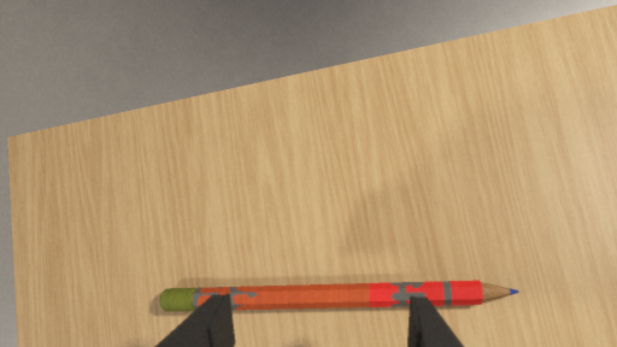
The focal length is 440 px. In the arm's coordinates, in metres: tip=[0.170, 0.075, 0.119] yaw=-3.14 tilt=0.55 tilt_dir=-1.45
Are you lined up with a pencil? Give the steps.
Pencil: at (336, 295)
Going straight down, the gripper lands at: (338, 312)
Offset right in the image ≈ 0.000 m
Offset up in the image ≈ 0.006 m
Image right, in the arm's axes = (cos(yaw), sin(yaw)) = (cos(-3.14), sin(-3.14)) = (-1.000, -0.002)
Image up, in the arm's axes = (-sin(yaw), cos(yaw)) = (0.002, -1.000)
Move = offset right × image right + offset up × image up = 0.000 × (-1.000, -0.002) + 0.006 × (0.002, -1.000) = (0.000, -0.006) m
New position = tip + move = (0.170, 0.075) + (0.000, -0.006) = (0.170, 0.069) m
Length of the move = √(0.000² + (-0.006)²) = 0.006 m
Lined up (within 0.02 m)? 0.006 < 0.02, so yes
